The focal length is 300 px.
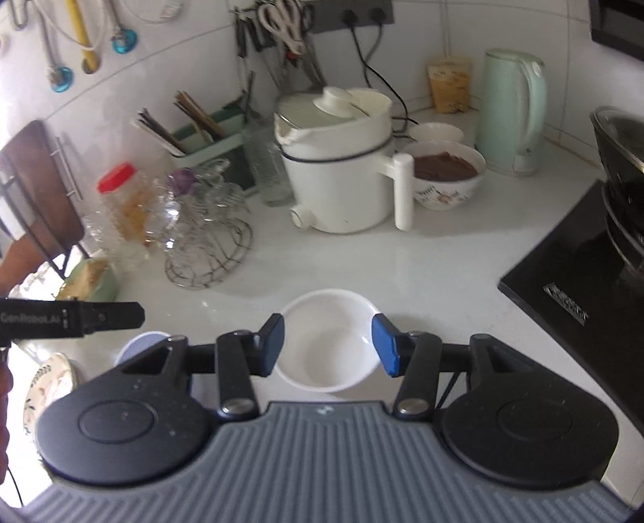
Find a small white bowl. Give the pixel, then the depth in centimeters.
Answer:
(328, 340), 32.5 centimeters

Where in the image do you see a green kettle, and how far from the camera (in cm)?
(510,112), 41.3 cm

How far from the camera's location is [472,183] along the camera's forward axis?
0.384m

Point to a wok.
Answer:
[625,157]

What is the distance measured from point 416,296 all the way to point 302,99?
30.8 cm

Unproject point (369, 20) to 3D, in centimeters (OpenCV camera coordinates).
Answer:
(10.4, -55.3, 55.6)

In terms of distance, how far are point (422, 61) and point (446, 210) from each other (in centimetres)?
53.7

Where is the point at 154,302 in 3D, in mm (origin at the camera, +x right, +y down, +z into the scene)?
(-275, 85, 415)

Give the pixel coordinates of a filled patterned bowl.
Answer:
(446, 177)

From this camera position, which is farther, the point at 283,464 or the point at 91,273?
the point at 91,273

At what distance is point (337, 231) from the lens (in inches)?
17.49

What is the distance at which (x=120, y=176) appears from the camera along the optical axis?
0.456 metres

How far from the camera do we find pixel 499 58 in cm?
37.1

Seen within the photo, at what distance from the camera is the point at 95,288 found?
1.223 ft

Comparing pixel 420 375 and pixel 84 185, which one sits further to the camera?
pixel 84 185

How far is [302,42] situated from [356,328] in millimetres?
493

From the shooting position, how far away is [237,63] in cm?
50.9

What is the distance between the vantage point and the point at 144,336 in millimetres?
289

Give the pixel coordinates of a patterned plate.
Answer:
(48, 381)

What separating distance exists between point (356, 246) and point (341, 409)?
37.5 cm

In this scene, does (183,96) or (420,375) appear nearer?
(420,375)

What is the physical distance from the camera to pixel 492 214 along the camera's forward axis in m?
0.421

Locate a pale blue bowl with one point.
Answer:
(139, 345)
